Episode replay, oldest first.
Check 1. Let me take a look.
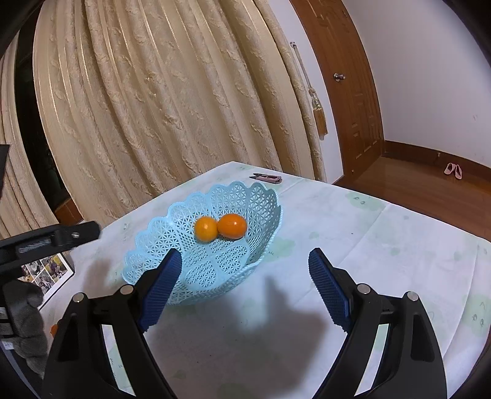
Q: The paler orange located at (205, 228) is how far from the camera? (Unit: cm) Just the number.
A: 25.7
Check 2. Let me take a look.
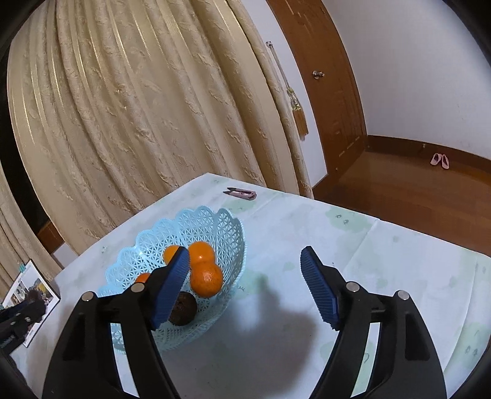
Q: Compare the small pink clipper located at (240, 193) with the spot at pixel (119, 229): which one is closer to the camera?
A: small pink clipper located at (240, 193)
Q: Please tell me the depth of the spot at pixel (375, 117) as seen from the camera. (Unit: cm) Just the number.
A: 162.0
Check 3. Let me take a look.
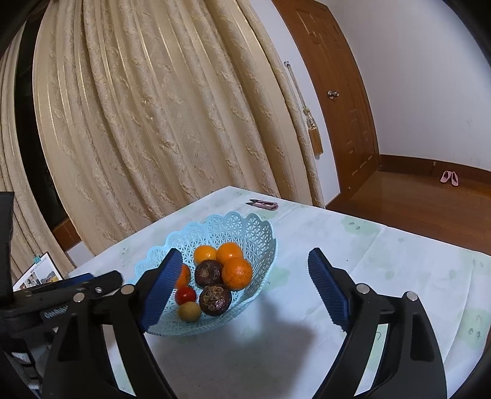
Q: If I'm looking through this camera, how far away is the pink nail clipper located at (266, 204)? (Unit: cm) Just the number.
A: 40.9
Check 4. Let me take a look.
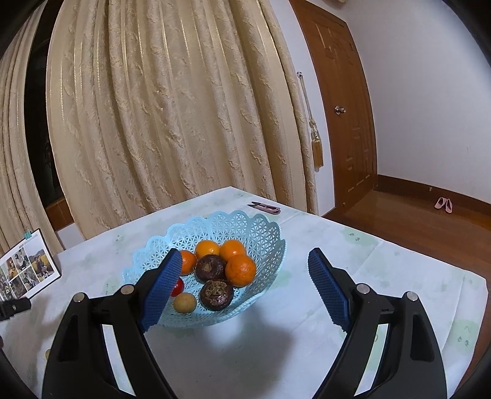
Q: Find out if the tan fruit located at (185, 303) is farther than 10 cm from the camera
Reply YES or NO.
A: YES.
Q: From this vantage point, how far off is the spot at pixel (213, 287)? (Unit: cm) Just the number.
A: 19.6
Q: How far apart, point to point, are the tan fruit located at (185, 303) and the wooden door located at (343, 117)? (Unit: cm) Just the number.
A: 173.3
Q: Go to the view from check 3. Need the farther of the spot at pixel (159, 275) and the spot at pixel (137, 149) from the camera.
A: spot at pixel (137, 149)
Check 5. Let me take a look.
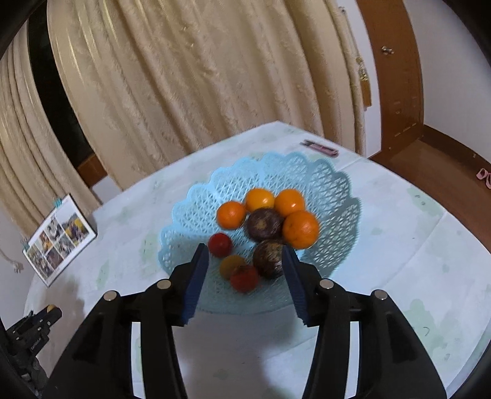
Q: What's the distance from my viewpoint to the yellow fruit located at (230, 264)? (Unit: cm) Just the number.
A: 18.0
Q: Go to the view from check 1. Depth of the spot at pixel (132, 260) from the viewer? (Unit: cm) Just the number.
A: 21.1
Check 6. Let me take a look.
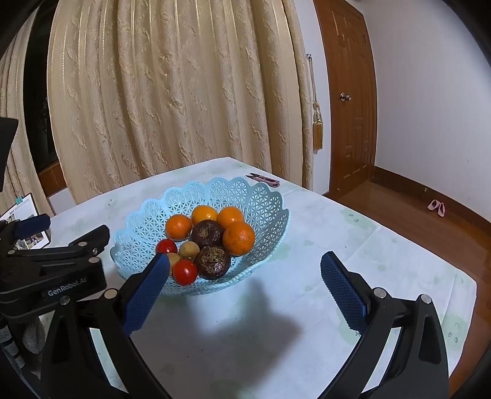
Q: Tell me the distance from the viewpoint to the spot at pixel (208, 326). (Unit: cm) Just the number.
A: 14.6
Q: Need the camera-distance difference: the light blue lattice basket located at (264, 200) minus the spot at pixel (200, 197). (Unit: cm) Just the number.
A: -4.7
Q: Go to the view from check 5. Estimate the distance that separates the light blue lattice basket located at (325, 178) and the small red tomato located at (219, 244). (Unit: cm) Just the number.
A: 14.4
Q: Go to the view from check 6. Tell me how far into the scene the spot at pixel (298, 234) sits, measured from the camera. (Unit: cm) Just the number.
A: 24.4
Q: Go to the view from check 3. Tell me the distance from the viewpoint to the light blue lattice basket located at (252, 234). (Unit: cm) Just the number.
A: 26.9
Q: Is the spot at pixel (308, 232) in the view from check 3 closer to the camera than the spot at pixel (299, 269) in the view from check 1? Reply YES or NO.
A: NO.
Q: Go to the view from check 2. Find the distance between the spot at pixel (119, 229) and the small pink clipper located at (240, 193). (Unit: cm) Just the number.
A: 35.6
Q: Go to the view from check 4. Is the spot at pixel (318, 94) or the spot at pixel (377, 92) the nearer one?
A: spot at pixel (318, 94)
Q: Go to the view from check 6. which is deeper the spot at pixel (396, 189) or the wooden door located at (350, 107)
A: spot at pixel (396, 189)
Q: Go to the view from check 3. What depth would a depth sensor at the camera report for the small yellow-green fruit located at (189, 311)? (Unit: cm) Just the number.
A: 17.9
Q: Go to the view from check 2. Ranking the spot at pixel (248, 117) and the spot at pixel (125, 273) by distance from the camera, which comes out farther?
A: spot at pixel (248, 117)
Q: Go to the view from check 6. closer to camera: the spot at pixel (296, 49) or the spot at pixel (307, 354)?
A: spot at pixel (307, 354)
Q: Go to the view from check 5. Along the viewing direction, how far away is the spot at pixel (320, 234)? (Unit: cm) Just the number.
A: 18.7
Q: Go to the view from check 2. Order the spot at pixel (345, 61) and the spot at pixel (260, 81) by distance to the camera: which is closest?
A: spot at pixel (260, 81)
